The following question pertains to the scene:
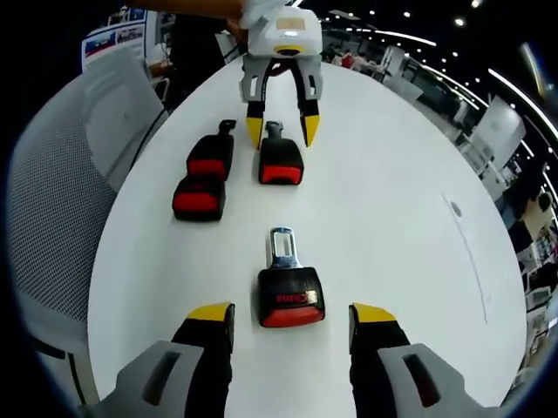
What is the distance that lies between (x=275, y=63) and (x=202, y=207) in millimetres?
203

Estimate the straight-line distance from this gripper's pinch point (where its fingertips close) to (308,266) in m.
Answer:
0.052

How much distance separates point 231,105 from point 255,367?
0.438m

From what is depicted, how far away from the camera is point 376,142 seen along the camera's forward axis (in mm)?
345

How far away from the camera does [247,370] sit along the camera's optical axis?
0.360 feet

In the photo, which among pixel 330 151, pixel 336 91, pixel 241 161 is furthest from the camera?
pixel 336 91

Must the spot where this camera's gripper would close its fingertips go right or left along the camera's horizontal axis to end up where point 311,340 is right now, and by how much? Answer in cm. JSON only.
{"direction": "right", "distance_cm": 1.9}

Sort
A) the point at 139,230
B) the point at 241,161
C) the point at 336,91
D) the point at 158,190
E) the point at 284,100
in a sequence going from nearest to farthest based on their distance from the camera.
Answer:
the point at 139,230
the point at 158,190
the point at 241,161
the point at 284,100
the point at 336,91

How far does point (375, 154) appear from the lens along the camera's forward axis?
0.313 meters

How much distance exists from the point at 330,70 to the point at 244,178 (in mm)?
1108

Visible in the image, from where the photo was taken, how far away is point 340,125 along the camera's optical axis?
0.353m

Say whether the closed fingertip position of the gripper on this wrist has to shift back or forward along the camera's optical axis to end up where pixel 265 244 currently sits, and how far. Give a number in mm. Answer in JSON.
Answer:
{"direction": "forward", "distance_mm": 53}

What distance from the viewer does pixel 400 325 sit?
14.5 cm

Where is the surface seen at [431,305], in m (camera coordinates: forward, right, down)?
(0.160, 0.186, 0.114)

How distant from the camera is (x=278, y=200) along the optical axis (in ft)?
0.691

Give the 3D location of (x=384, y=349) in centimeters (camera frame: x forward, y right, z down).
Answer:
(5.2, 4.0, 5.4)

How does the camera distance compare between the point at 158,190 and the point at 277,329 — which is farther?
the point at 158,190

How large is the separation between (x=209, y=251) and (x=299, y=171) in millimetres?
129

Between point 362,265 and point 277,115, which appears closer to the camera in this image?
point 362,265

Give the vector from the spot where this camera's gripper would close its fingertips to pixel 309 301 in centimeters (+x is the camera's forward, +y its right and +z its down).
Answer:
(0.1, 1.4, 0.2)

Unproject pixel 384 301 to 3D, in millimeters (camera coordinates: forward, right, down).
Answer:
(160, 106, 90)

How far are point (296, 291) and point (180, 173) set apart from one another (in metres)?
0.200

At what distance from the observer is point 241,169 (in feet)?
0.753

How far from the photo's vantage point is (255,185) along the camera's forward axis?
0.218m

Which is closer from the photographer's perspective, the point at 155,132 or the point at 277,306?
the point at 277,306

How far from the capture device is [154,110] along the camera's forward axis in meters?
0.265

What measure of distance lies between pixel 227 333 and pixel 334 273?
12.4 cm
